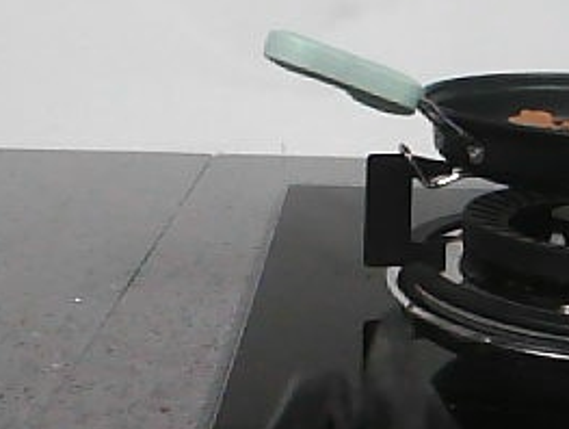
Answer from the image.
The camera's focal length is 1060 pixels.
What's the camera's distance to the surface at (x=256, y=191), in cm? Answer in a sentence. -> The distance between the lens and the surface at (x=256, y=191) is 66.2 cm.
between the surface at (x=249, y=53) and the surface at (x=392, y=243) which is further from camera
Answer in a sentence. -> When the surface at (x=249, y=53) and the surface at (x=392, y=243) are compared by camera distance, the farther is the surface at (x=249, y=53).
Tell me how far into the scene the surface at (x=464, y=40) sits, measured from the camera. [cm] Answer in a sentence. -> The depth of the surface at (x=464, y=40) is 71.8 cm.
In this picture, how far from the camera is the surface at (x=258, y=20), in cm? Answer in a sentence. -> The depth at the surface at (x=258, y=20) is 72.7 cm.
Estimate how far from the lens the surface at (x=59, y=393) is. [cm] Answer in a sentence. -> From where the picture was taken, the surface at (x=59, y=393) is about 39.2 cm away.
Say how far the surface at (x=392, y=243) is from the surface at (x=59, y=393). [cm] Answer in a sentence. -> The estimated distance from the surface at (x=59, y=393) to the surface at (x=392, y=243) is 15.3 cm.
